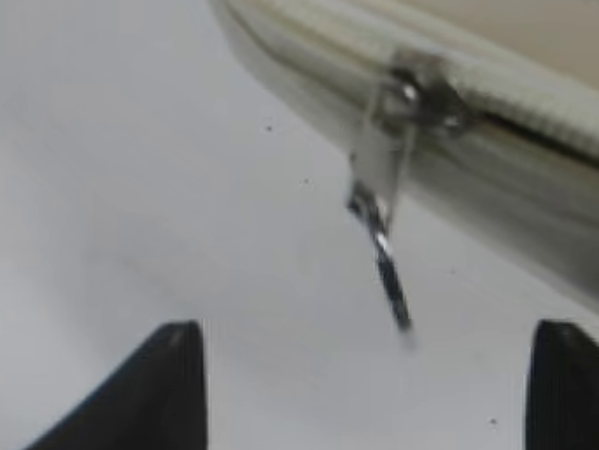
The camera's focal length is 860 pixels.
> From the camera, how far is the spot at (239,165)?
0.248 m
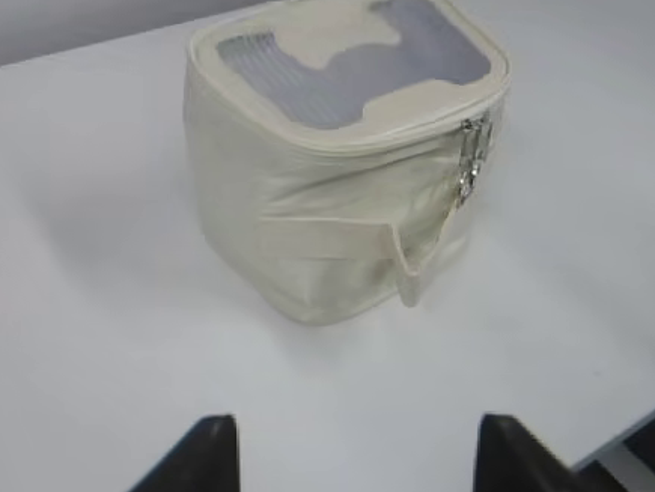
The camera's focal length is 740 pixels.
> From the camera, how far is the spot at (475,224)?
0.522 m
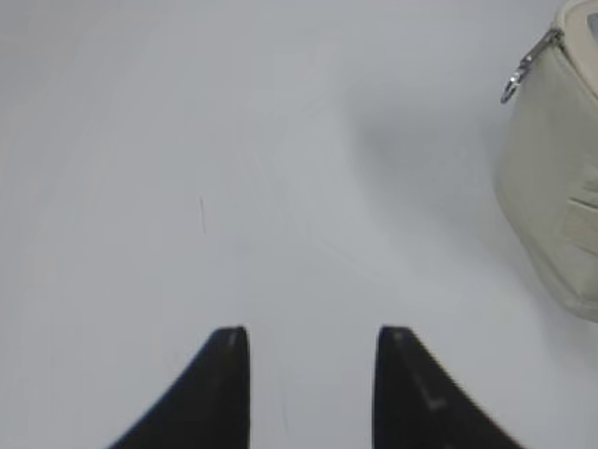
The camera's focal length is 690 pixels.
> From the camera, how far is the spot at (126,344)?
0.389 m
